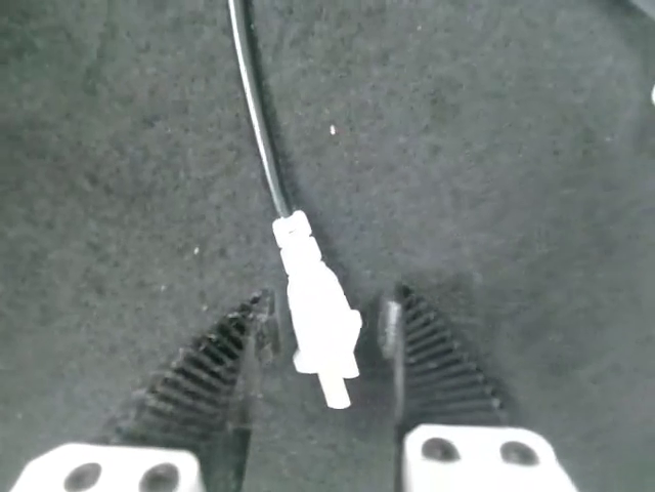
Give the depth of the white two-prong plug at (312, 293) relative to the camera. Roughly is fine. 12 cm
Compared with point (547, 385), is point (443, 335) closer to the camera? Yes
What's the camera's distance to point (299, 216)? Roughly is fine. 12 cm
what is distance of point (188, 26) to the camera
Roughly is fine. 11 cm
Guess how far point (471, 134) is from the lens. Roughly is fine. 12 cm
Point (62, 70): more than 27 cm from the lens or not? No
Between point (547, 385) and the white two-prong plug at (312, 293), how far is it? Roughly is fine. 9 cm
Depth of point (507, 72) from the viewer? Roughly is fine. 11 cm
